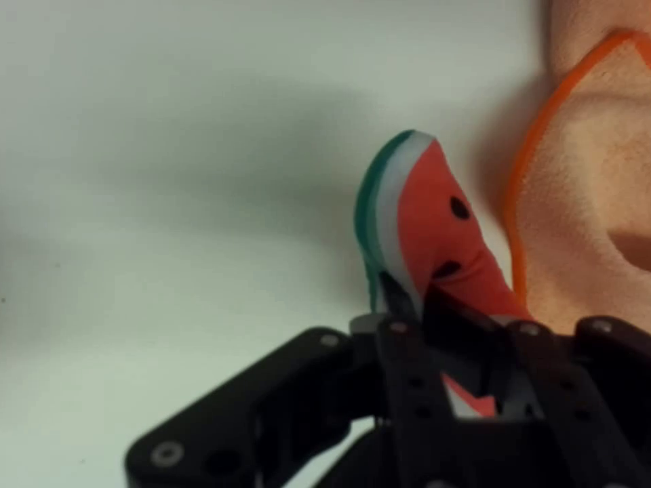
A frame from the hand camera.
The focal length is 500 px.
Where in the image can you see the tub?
I can't see the tub here.
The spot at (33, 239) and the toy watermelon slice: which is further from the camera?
My answer is the spot at (33, 239).
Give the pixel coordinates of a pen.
This image doesn't seem to have a pen in it.
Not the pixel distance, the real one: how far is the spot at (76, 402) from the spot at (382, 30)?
About 8.3 inches apart.
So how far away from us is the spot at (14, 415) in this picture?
The depth is 8.6 inches.
